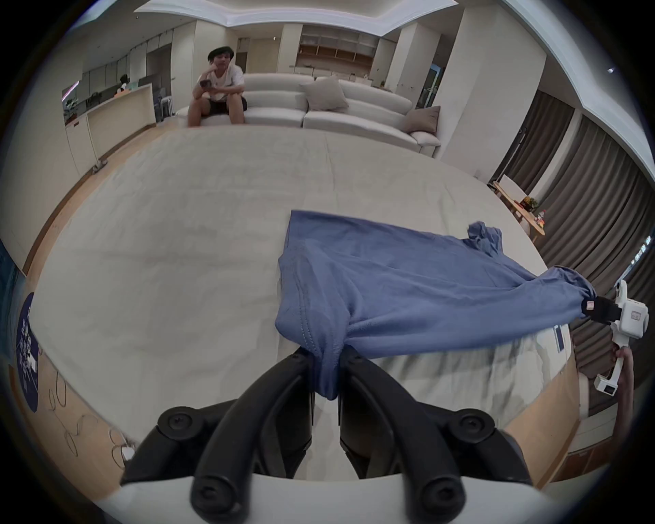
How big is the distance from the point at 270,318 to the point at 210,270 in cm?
12.5

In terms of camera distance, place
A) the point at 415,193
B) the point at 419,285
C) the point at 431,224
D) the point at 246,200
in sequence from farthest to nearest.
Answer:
the point at 415,193 → the point at 431,224 → the point at 246,200 → the point at 419,285

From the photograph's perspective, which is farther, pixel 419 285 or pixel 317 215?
pixel 317 215

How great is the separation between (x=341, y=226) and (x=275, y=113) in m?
1.85

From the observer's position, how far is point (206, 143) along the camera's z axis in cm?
56.5

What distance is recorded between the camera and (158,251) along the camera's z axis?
0.872 feet

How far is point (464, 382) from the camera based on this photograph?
230 mm

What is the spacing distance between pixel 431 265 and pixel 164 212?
55.2 centimetres

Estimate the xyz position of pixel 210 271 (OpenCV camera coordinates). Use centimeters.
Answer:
(-18.4, 1.3, 26.9)

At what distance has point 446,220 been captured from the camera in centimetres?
48.7

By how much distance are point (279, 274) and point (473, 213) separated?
0.71 m

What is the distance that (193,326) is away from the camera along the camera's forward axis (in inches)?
8.53

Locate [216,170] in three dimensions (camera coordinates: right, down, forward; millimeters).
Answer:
(-309, -258, 442)

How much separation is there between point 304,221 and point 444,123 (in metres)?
2.08

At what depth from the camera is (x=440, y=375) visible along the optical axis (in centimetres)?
23.6

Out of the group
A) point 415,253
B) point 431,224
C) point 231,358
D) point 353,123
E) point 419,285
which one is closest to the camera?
point 231,358

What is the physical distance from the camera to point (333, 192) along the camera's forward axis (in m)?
0.45

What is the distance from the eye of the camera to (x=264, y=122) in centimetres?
141.7

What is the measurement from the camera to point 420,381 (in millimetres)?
229

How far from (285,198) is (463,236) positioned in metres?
0.49

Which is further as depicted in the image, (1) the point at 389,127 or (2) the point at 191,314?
(1) the point at 389,127

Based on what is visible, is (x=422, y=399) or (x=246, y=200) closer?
(x=422, y=399)

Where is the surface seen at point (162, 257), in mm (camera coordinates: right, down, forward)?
(-291, -10, 261)
